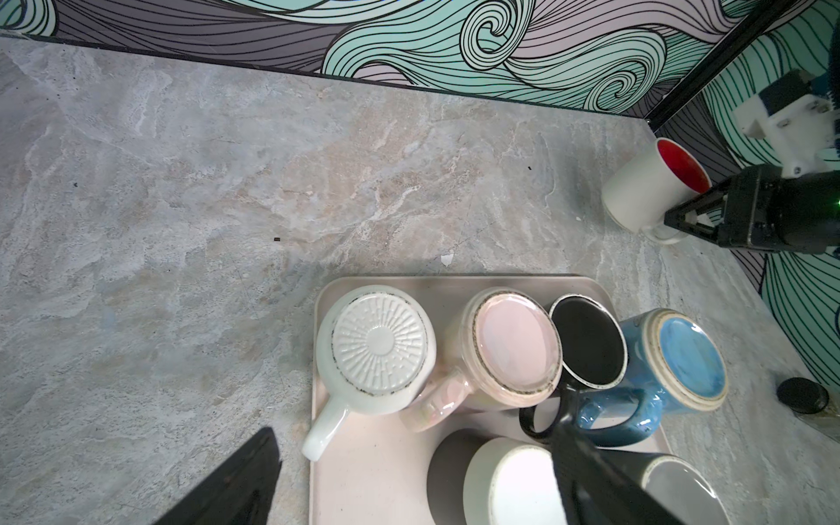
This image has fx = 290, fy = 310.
1. Which way — left or right — should the gripper slide to line up with the beige tray at (377,477)?
left
2. Say left or right: where is the gripper relative to the white ribbed mug at (377,350) in the picture?
right
3. Relative to the beige tray at (377,477), is the white ribbed mug at (377,350) up or down in the image?
up
